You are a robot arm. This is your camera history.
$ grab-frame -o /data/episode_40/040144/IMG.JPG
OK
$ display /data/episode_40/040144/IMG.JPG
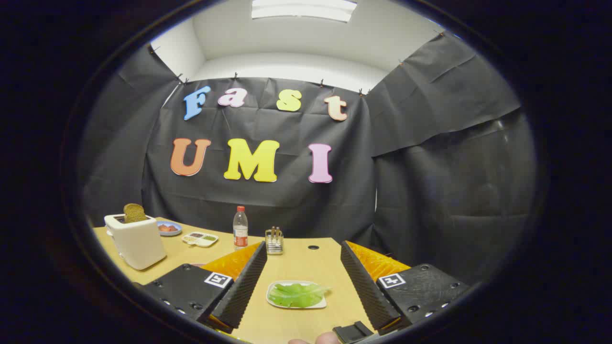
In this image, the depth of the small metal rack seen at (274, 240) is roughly 57.5 cm.
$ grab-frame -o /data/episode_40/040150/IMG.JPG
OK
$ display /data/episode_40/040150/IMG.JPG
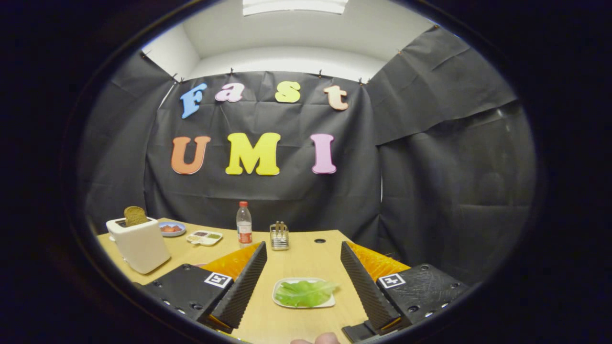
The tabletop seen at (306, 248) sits 56.6 cm from the camera.
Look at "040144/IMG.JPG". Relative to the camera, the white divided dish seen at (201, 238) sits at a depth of 54.0 cm.
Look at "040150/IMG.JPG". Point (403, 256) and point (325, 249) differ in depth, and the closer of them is point (325, 249).
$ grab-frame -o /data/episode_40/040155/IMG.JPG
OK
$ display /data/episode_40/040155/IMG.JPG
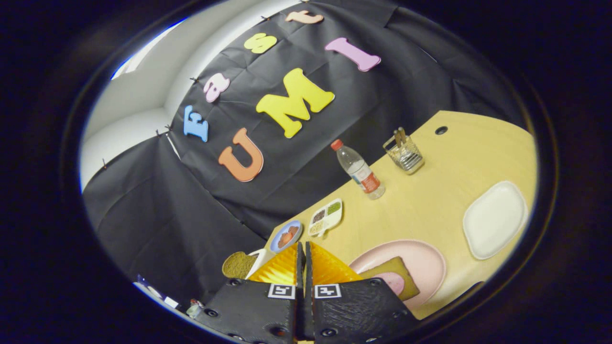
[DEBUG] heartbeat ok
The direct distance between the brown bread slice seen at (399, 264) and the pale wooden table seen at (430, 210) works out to 15.5 cm.
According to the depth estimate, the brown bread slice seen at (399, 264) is 18.1 cm from the camera.
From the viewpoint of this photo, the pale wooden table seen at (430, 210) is 24.9 cm away.
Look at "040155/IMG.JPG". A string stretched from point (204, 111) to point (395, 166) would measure 122.6 cm.
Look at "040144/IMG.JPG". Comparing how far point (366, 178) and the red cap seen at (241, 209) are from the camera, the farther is point (366, 178).
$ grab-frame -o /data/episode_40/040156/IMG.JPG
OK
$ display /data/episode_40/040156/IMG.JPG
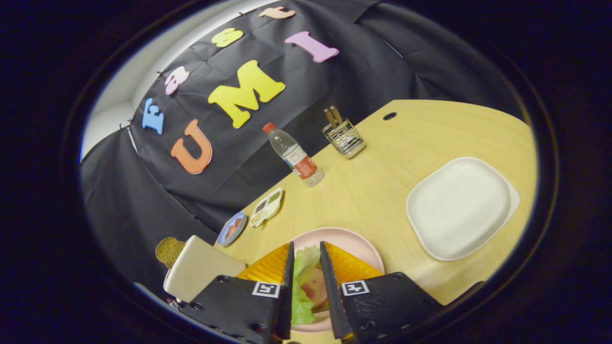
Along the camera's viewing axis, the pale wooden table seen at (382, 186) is 25.9 cm out.
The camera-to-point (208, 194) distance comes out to 80.8 cm.
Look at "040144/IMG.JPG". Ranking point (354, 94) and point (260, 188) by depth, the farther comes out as point (354, 94).
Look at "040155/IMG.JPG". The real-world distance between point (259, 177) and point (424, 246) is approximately 90.0 cm.
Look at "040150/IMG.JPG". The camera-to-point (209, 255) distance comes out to 40.5 cm.
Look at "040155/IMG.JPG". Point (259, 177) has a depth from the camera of 91.1 cm.
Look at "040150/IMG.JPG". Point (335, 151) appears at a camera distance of 103.9 cm.
